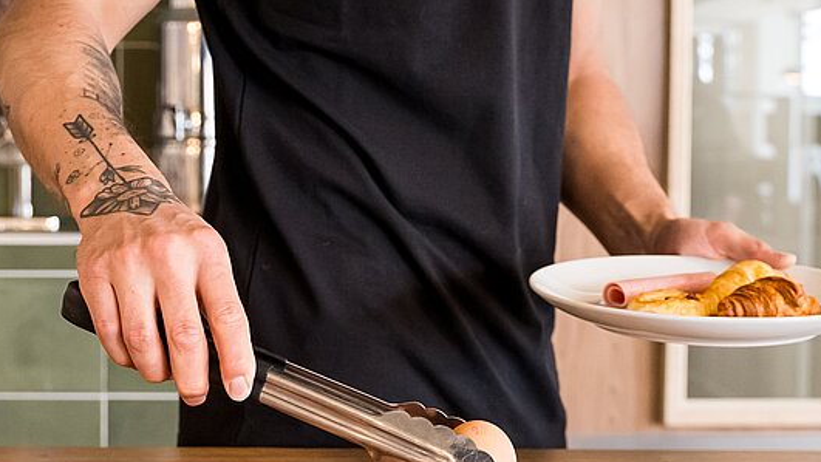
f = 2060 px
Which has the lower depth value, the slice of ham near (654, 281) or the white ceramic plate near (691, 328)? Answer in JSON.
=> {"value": "white ceramic plate"}
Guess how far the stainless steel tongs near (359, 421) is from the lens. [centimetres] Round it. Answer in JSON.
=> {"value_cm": 110}
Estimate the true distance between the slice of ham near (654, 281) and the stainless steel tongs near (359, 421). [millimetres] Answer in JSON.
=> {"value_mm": 383}
